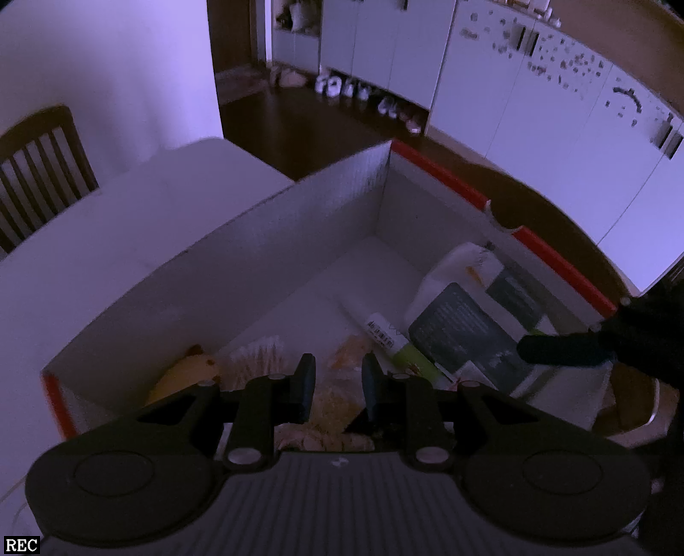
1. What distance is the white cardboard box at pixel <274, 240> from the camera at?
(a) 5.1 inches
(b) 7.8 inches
b
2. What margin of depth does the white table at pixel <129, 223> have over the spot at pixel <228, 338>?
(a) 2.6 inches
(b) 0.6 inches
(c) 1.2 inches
a
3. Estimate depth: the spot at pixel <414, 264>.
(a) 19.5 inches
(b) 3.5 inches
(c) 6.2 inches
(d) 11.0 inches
d
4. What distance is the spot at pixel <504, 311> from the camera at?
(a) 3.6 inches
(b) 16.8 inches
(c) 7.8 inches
c
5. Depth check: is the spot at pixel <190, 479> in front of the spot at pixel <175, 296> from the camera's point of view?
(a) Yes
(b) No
a
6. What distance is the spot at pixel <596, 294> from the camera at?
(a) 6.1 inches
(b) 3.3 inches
a
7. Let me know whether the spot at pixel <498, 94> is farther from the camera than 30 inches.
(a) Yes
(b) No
a
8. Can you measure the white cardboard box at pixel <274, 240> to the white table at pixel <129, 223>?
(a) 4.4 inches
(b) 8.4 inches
b
